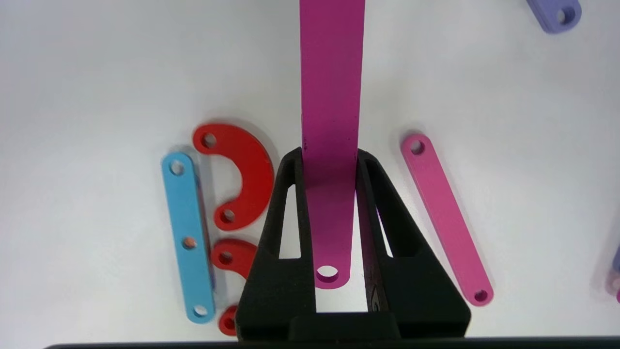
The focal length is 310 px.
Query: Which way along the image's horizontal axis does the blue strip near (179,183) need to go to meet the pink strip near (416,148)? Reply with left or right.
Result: Right
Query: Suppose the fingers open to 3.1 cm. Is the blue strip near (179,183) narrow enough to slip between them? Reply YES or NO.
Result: YES
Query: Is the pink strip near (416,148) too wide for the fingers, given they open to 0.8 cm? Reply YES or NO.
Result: YES
